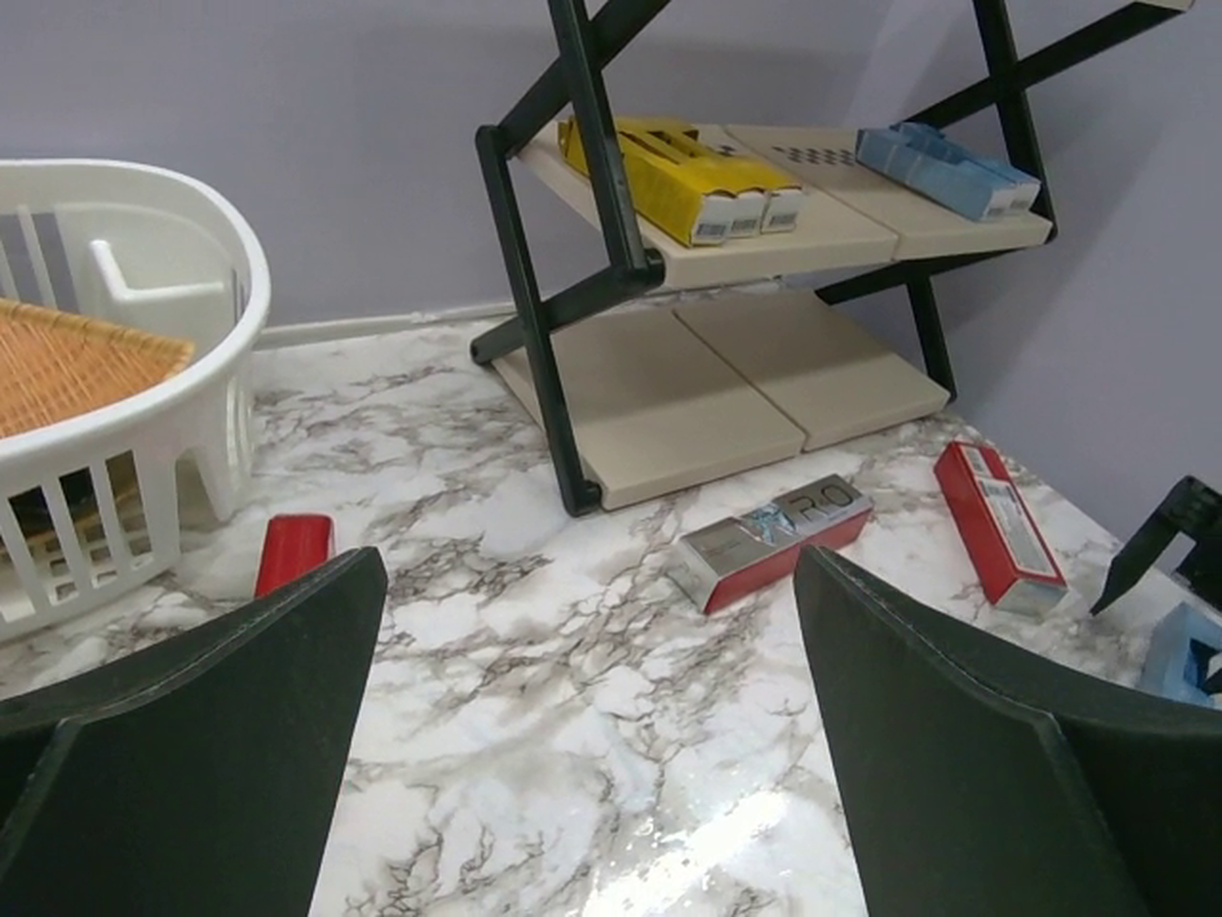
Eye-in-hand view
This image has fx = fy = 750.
Would turning the camera right swing it away from or toward the red carton at (1012, 558)?
toward

If I push the red carton at (1012, 558) from its right side, will it move away from the centre or toward the centre of the photo?
toward the centre

When the white slatted plastic basket at (125, 243) is dragged toward the photo's centre, which side of it leads, left or right?
right

